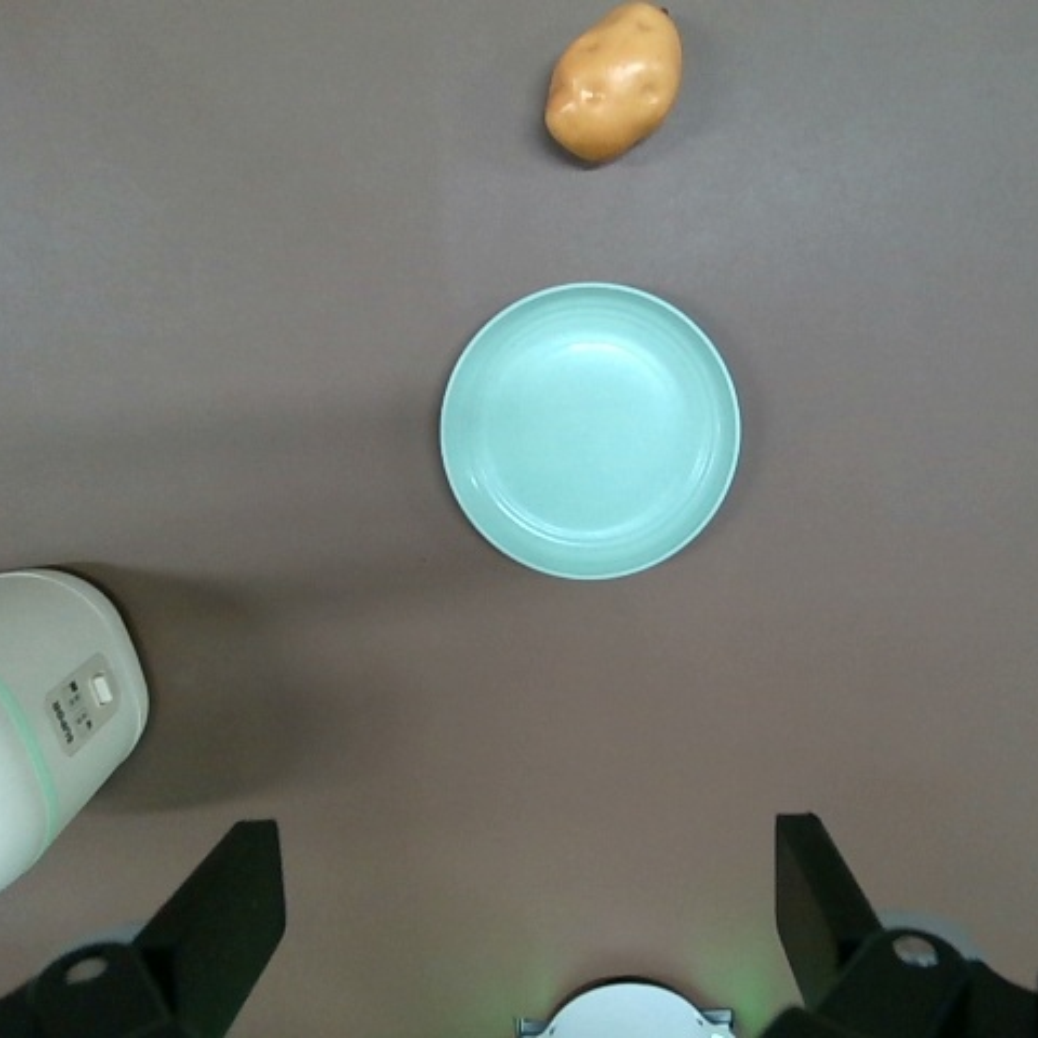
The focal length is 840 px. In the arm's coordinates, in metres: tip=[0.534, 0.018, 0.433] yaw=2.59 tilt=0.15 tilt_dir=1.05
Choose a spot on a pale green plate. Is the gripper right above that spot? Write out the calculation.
Pale green plate: pixel (591, 401)
Where the gripper would land: (573, 427)
Gap right in the image ≈ 0.013 m
Gap up in the image ≈ 0.017 m
Image right, in the arm's axes = (cos(yaw), sin(yaw)) = (cos(2.59), sin(2.59)) = (-0.852, 0.524)
Image up, in the arm's axes = (-sin(yaw), cos(yaw)) = (-0.524, -0.852)
Move = gap right × image right + gap up × image up = 0.013 × (-0.852, 0.524) + 0.017 × (-0.524, -0.852) = (-0.020, -0.008) m
New position = tip + move = (0.534, 0.018) + (-0.020, -0.008) = (0.514, 0.010) m
Distance to move = √((-0.020)² + (-0.008)²) = 0.022 m
Lined up (within 0.02 m)? 0.022 ≥ 0.02, so no
